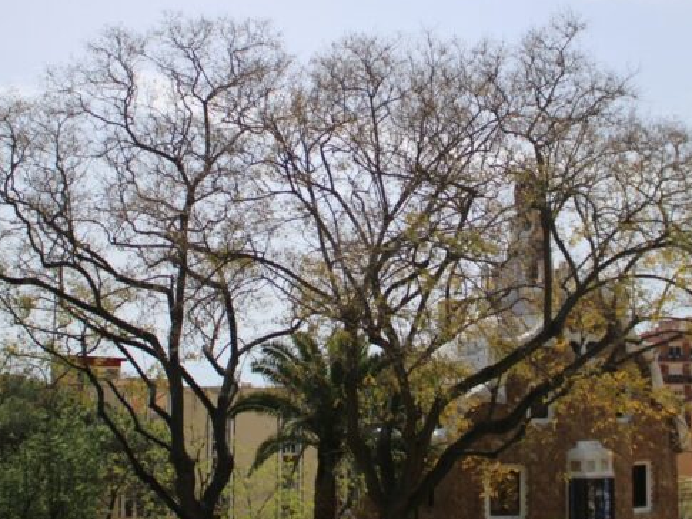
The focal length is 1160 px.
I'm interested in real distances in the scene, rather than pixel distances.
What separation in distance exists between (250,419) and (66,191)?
88.0 ft

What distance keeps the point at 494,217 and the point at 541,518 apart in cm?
1232

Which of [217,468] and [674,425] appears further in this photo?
[674,425]

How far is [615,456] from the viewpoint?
2994 cm

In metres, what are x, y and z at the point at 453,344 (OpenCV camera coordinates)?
(2.07, 1.63, 22.41)

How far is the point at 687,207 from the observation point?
19038 mm

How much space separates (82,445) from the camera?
2636 cm

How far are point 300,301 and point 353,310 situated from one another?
1.54 metres

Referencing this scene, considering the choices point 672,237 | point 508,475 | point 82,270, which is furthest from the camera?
point 508,475

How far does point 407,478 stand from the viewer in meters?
21.2

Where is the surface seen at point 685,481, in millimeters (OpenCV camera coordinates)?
(14780, 9649, 50417)

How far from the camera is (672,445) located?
32.2m

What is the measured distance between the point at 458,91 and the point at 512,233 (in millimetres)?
2626

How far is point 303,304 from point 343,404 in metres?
5.04

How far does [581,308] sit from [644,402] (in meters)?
3.55

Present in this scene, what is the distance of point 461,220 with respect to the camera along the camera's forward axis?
19836 mm

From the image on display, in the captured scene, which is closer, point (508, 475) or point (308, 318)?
point (308, 318)

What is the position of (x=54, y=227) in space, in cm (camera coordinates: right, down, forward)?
(-555, -62, 2240)

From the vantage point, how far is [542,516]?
1155 inches

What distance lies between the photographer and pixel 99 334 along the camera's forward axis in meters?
23.4

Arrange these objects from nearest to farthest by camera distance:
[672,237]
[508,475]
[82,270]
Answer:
1. [672,237]
2. [82,270]
3. [508,475]

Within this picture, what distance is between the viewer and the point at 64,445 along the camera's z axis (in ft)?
84.8

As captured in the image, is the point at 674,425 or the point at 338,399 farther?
the point at 674,425
